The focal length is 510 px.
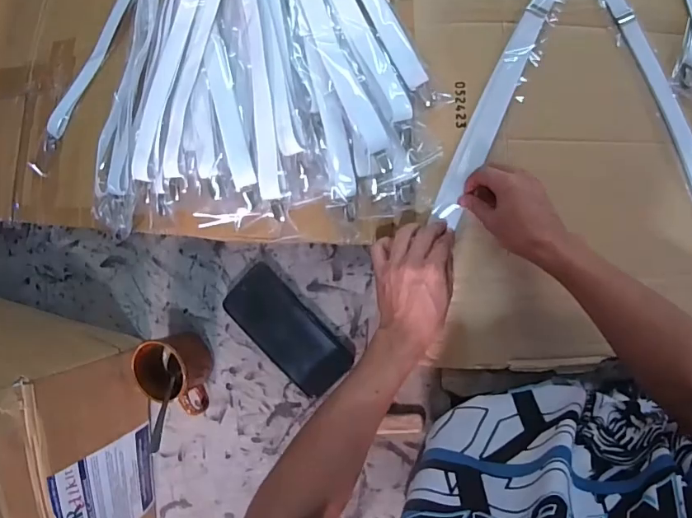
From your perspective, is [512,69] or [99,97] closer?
[512,69]

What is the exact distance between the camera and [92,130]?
0.62 m

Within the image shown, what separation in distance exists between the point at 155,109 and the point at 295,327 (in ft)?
1.02

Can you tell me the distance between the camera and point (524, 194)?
45.4cm

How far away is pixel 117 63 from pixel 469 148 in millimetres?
486

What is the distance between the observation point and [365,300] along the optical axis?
592 mm

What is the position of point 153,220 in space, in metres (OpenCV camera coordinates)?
(-0.247, -0.042, 0.619)

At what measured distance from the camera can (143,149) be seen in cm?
57.1

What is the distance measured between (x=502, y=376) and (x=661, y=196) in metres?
0.28

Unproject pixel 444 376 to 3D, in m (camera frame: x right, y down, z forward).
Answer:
(0.109, 0.137, 0.568)

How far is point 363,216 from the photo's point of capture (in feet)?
1.86

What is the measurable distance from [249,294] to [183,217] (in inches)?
4.84

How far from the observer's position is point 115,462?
1.797 feet

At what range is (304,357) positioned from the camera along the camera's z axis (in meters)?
0.60

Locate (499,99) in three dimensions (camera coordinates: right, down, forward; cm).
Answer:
(17.1, -17.7, 53.3)

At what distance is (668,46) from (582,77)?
131 mm

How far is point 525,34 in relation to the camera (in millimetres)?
521

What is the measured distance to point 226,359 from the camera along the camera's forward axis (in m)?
0.63

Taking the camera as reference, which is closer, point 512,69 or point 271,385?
point 512,69

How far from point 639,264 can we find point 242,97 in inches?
19.67
